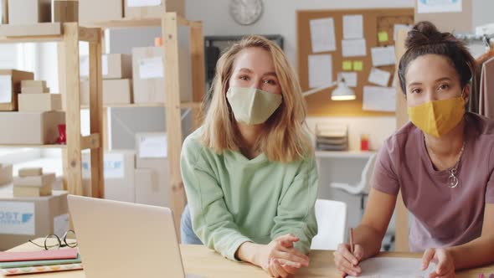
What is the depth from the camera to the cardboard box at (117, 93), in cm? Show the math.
Opposite edges: (102, 91), (132, 91)
Actual span across the view ≈ 19.0 cm
Span in the image = 132 − 102 = 30 px
Focal length ≈ 570 px
Distance = focal length × actual span / span in the image = 570 × 19.0 / 30 = 361.0 cm
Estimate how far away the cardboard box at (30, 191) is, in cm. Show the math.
Opposite edges: (12, 191), (52, 191)
Actual span across the view ≈ 19.4 cm
Span in the image = 52 − 12 = 40 px
Distance = focal length × actual span / span in the image = 570 × 19.4 / 40 = 276.4 cm
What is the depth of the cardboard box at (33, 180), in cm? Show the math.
Opposite edges: (13, 183), (55, 179)
Actual span across the view ≈ 21.0 cm
Span in the image = √((55 − 13)² + (183 − 179)²) = 42 px
Distance = focal length × actual span / span in the image = 570 × 21.0 / 42 = 285.0 cm
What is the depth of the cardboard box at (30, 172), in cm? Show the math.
Opposite edges: (17, 172), (42, 170)
Actual span across the view ≈ 12.3 cm
Span in the image = √((42 − 17)² + (172 − 170)²) = 25 px
Distance = focal length × actual span / span in the image = 570 × 12.3 / 25 = 280.4 cm
